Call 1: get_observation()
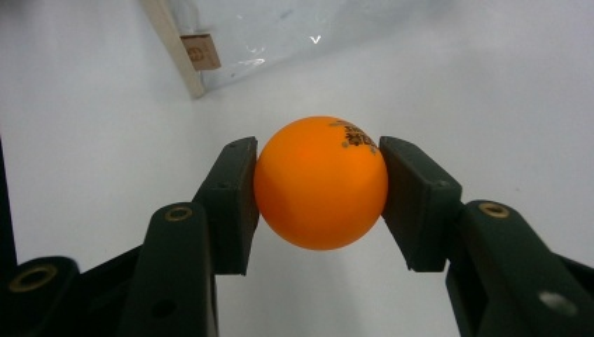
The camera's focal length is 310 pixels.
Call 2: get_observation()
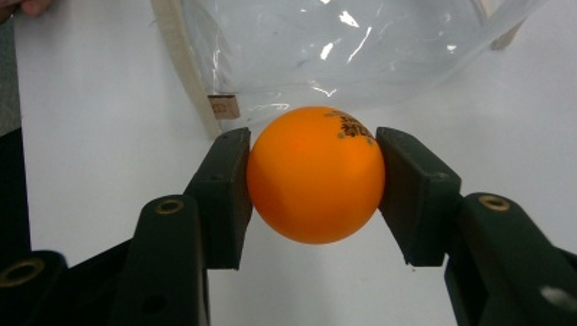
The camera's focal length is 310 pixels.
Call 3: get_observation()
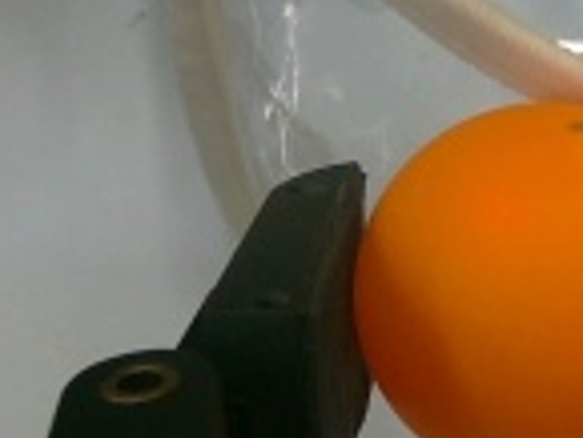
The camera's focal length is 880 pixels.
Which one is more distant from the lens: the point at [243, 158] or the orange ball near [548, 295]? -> The point at [243, 158]
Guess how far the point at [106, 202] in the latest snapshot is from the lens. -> Around 33.6 centimeters
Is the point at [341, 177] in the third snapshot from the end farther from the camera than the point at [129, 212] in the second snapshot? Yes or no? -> No
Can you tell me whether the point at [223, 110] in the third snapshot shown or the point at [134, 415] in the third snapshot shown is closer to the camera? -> The point at [134, 415] in the third snapshot shown
